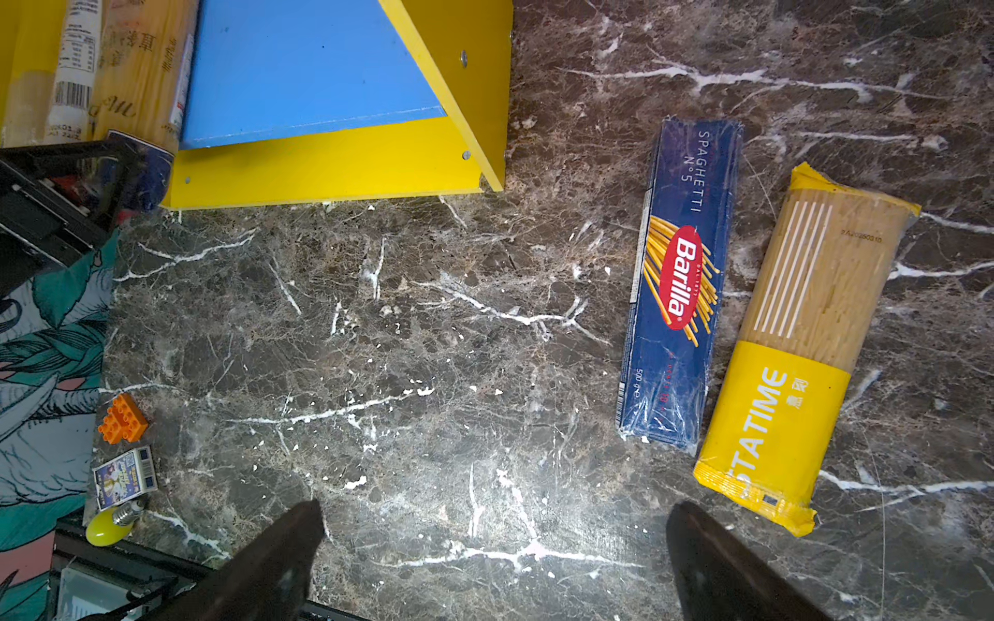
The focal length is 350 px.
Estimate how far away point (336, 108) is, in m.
0.28
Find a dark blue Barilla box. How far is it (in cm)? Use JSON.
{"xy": [681, 257], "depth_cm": 29.4}
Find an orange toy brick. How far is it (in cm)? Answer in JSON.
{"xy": [126, 423], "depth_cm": 50.2}
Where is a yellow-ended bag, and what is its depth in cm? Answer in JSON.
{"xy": [840, 227], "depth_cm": 28.1}
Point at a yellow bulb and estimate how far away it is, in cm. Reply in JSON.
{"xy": [105, 533], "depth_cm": 46.8}
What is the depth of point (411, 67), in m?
0.26
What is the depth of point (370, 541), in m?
0.40
